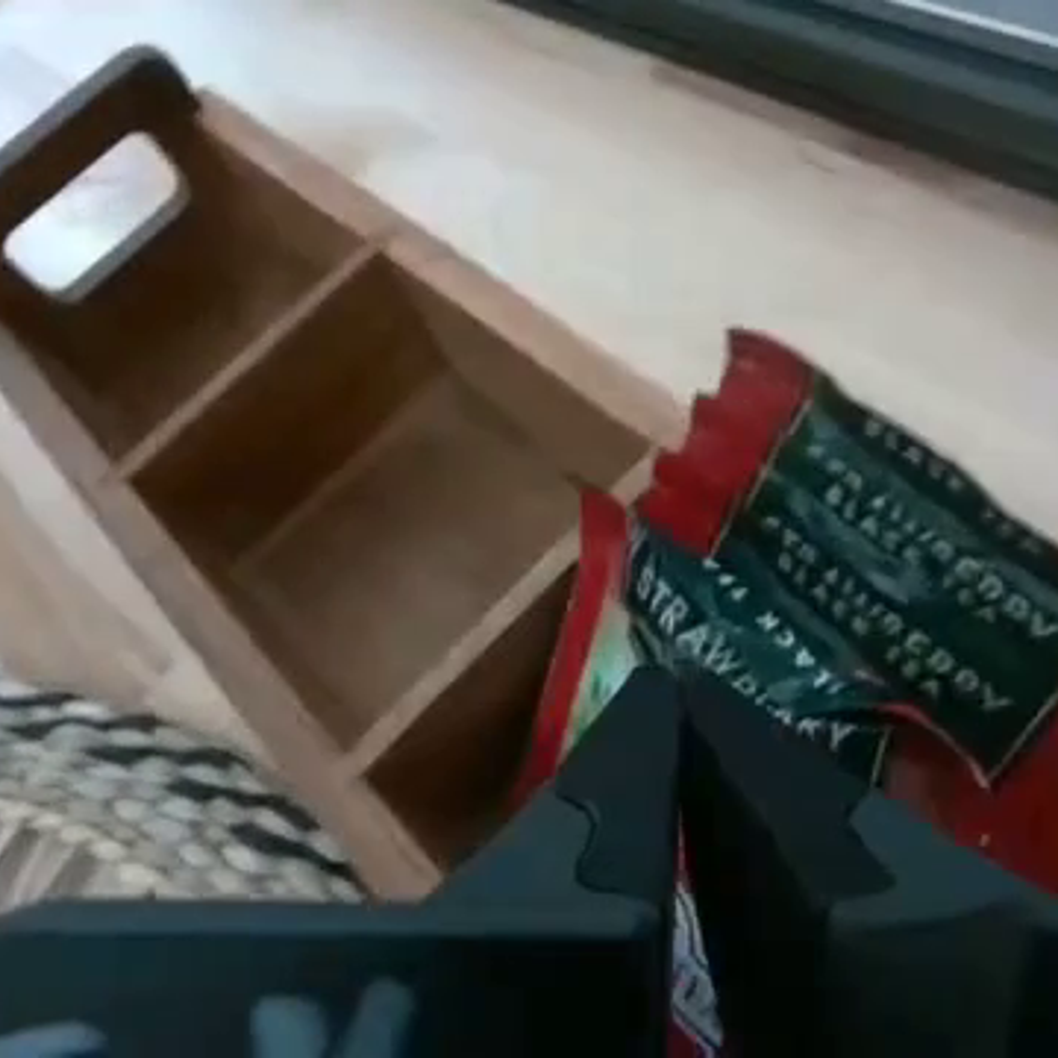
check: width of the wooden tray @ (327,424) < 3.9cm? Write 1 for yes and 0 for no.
0
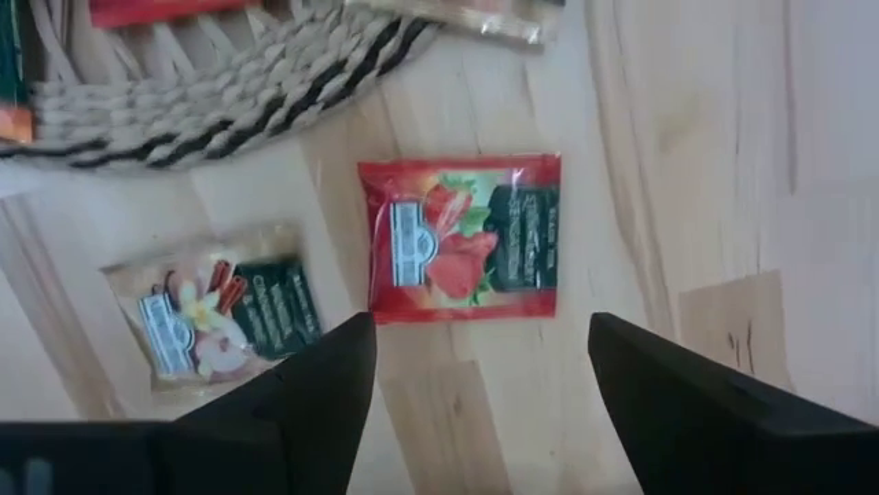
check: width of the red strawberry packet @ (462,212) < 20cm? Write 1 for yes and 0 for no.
1
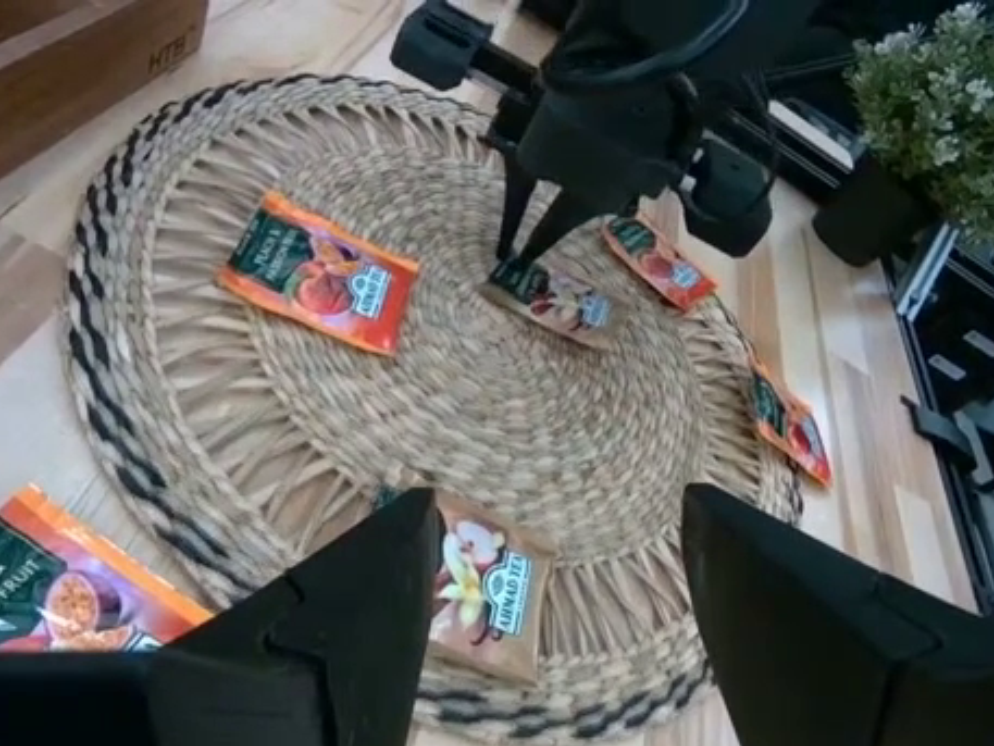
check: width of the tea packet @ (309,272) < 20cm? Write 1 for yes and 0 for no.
1
